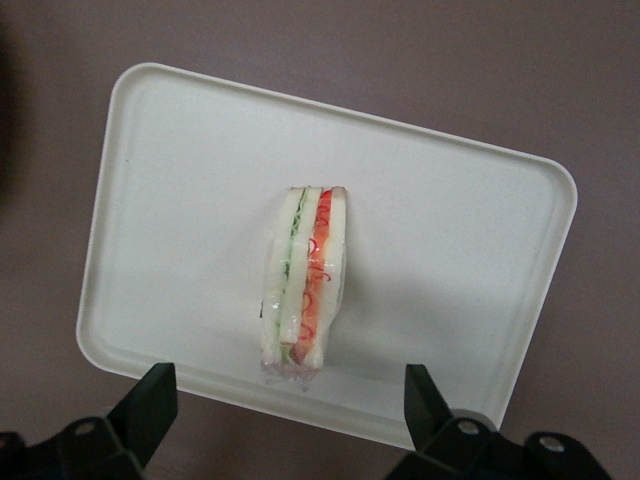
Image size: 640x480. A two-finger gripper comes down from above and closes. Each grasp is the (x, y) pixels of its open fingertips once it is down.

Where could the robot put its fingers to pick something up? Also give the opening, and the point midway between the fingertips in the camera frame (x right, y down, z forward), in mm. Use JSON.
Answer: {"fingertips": [[254, 277], [358, 284]], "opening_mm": 74, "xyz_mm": [-12, 25, 275]}

